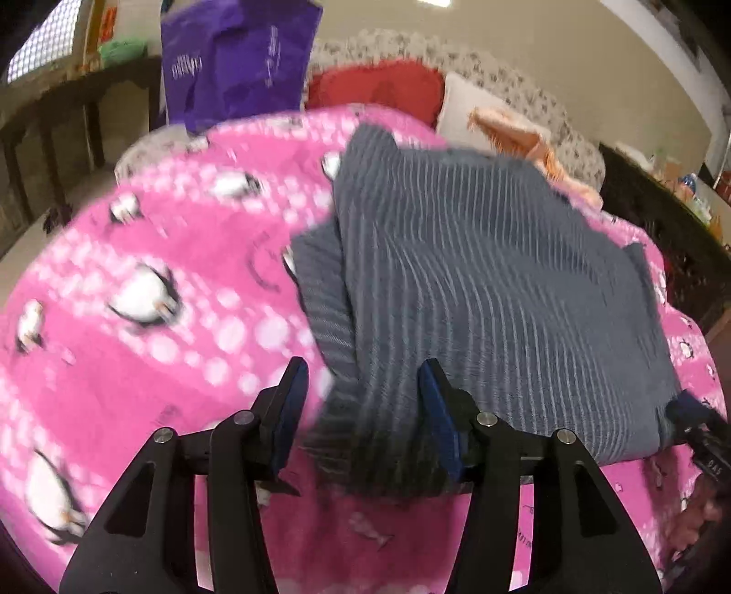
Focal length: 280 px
Operator: Give the 3D distance separating the red cushion seen at (379, 87) and the white pillow seen at (466, 110). A rough figure will do.
Robot: 25cm
Operator: Distance of the pink penguin-print blanket seen at (151, 256) from the lens? A rough figure will do.
Robot: 16cm
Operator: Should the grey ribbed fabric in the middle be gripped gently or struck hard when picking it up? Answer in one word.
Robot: Gently
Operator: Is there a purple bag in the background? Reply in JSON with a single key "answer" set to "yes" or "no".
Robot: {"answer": "yes"}
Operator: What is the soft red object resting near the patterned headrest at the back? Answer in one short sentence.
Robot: It is a cushion.
